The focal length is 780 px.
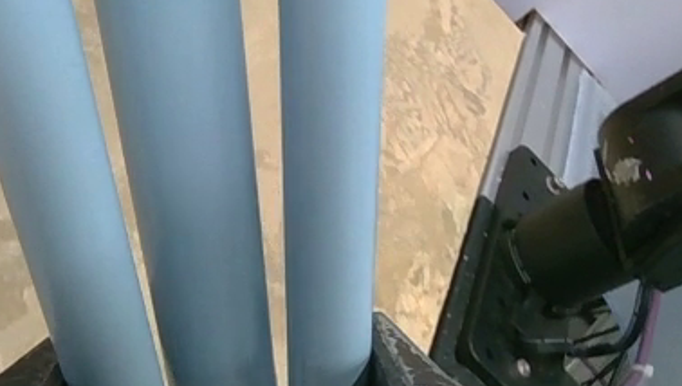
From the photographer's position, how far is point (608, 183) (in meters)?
0.44

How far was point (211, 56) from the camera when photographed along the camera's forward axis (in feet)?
0.27

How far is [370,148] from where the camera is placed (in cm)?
9.5

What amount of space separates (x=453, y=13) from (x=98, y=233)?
1.814 feet

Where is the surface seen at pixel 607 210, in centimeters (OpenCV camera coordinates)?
(14.6, 1.0, 44.3)

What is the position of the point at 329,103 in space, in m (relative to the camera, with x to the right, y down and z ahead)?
(-0.002, -0.010, 0.090)

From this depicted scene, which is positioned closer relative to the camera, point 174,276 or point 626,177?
point 174,276

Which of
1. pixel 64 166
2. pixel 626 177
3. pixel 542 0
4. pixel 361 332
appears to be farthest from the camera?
pixel 542 0

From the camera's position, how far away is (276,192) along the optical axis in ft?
1.25

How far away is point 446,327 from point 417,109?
0.15 metres

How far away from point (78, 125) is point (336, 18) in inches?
1.19

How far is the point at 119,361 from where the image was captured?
0.318 ft

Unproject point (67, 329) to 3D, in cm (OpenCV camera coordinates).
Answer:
(-3.4, 1.7, 9.4)

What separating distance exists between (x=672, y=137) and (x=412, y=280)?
148mm

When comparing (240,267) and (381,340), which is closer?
(240,267)

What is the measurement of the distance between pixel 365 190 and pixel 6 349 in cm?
20.3

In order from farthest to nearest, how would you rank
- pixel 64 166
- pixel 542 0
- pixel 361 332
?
pixel 542 0 > pixel 361 332 > pixel 64 166

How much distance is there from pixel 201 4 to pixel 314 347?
0.05 meters

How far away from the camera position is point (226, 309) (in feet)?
0.33

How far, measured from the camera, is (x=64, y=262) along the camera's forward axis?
88 millimetres

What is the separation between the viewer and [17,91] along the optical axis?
0.08m

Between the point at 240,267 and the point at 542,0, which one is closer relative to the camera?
the point at 240,267

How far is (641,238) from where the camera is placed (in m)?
0.41
